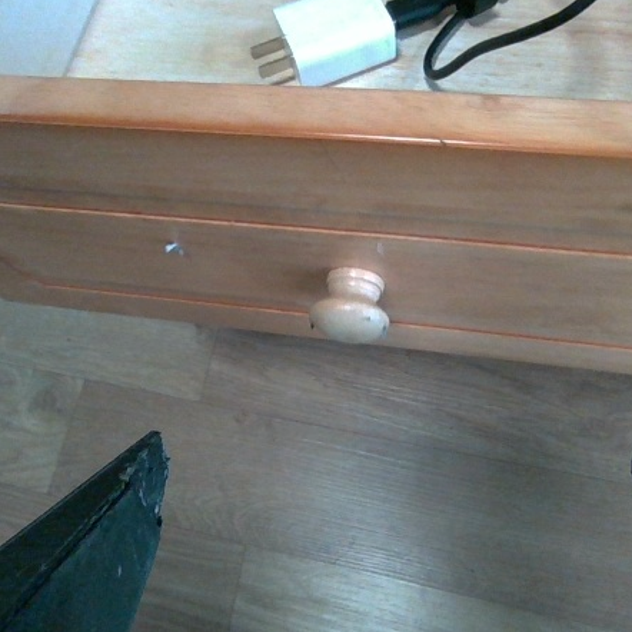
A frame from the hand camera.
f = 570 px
Input: Distance and direction, both horizontal and vertical, from the gripper's aim to the charger at [335, 32]? [cm]
Output: left by 1.2 cm, up by 5.4 cm
Input: Quick one: fingertip distance to the round knob at [351, 305]? [cm]
Output: 7.5 cm
